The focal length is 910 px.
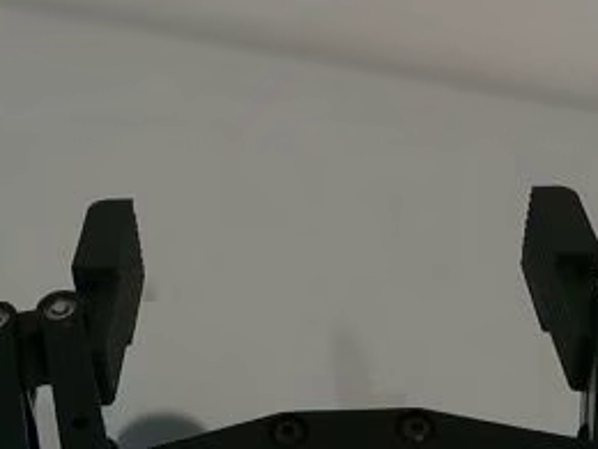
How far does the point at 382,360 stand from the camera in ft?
1.00

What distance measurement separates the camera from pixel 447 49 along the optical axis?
0.47 meters

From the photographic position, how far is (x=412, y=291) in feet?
1.08

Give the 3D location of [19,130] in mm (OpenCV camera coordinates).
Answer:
(-118, -40, 381)

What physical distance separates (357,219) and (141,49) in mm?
153

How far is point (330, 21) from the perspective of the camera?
474 mm

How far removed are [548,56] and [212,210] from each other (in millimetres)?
207

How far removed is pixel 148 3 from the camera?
0.49 meters

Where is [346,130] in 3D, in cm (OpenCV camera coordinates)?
(2.1, -4.3, 40.1)

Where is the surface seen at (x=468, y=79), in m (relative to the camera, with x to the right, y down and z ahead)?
(0.089, -0.077, 0.470)

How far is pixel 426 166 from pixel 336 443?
0.913 feet

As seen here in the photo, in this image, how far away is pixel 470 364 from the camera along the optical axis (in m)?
0.31

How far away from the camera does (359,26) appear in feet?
1.55

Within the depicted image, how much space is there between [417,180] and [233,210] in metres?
0.08

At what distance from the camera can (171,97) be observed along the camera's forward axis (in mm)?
408

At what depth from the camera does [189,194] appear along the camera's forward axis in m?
0.36

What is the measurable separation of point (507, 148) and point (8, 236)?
0.21 metres
